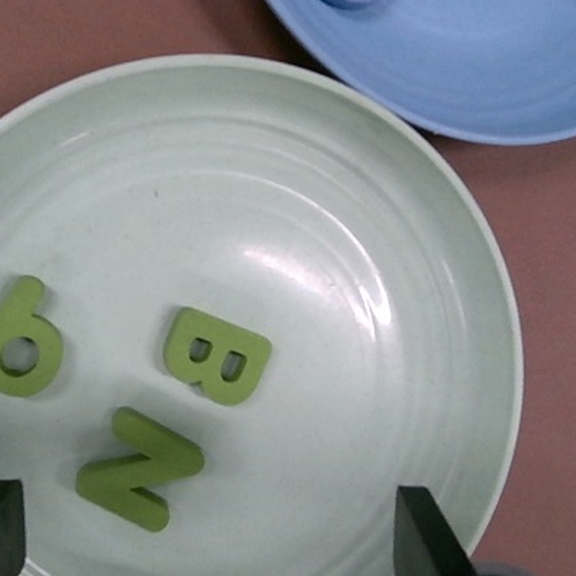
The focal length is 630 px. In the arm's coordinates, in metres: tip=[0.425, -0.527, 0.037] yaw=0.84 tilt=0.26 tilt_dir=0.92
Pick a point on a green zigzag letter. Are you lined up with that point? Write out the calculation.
Green zigzag letter: pixel (117, 482)
Spot straight below the gripper: (191, 472)
Gap right in the image ≈ -0.023 m
Gap up in the image ≈ -0.002 m
Image right, in the arm's axes = (cos(yaw), sin(yaw)) = (cos(0.84), sin(0.84)) = (0.667, 0.745)
Image up, in the arm's axes = (-sin(yaw), cos(yaw)) = (-0.745, 0.667)
Move = gap right · image right + gap up · image up = -0.023 · (0.667, 0.745) + (-0.002) · (-0.745, 0.667) = (-0.014, -0.018) m
New position = tip + move = (0.425, -0.527) + (-0.014, -0.018) = (0.411, -0.545) m
Distance to move = √((-0.014)² + (-0.018)²) = 0.023 m
Lined up (within 0.02 m)? 0.023 ≥ 0.02, so no
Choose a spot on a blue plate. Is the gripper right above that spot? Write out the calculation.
Blue plate: pixel (490, 49)
Spot straight below the gripper: (191, 472)
Gap right in the image ≈ 0.109 m
Gap up in the image ≈ 0.135 m
Image right, in the arm's axes = (cos(yaw), sin(yaw)) = (cos(0.84), sin(0.84)) = (0.667, 0.745)
Image up, in the arm's axes = (-sin(yaw), cos(yaw)) = (-0.745, 0.667)
Move = gap right · image right + gap up · image up = 0.109 · (0.667, 0.745) + 0.135 · (-0.745, 0.667) = (-0.028, 0.171) m
New position = tip + move = (0.425, -0.527) + (-0.028, 0.171) = (0.397, -0.356) m
Distance to move = √((-0.028)² + 0.171²) = 0.173 m
Lined up (within 0.02 m)? 0.173 ≥ 0.02, so no
